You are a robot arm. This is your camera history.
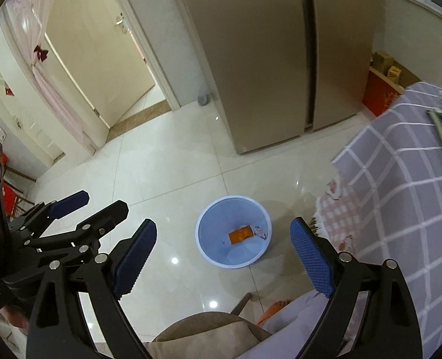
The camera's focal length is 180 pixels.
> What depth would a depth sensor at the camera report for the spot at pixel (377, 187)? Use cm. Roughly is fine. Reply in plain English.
The distance from the camera to the spot at pixel (377, 187) is 12 cm.
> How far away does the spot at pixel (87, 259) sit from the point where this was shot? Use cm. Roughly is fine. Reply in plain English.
The image puts the spot at pixel (87, 259) at a depth of 8 cm.
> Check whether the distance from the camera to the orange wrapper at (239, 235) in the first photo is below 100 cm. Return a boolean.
True
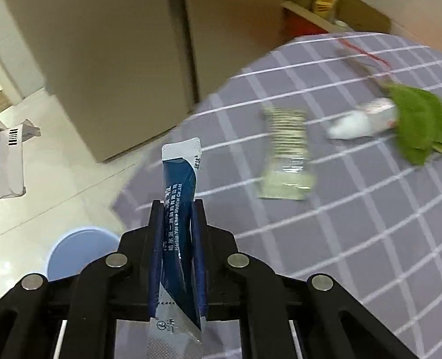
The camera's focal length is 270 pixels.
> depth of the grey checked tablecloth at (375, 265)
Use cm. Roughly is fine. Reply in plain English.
The distance from the camera to the grey checked tablecloth at (375, 265) is 15 cm.
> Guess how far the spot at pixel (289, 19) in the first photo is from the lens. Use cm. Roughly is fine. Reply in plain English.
The spot at pixel (289, 19) in the first photo is at a depth of 44 cm.
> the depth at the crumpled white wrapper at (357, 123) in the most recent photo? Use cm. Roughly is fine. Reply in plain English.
The distance from the camera to the crumpled white wrapper at (357, 123) in the most recent photo is 18 cm.
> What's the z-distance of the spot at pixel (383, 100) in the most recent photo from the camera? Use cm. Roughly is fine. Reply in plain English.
The distance from the camera to the spot at pixel (383, 100) in the most recent photo comes out to 18 cm.
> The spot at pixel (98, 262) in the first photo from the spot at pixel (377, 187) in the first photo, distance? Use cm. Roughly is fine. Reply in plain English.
The spot at pixel (98, 262) in the first photo and the spot at pixel (377, 187) in the first photo sit about 21 cm from each other.
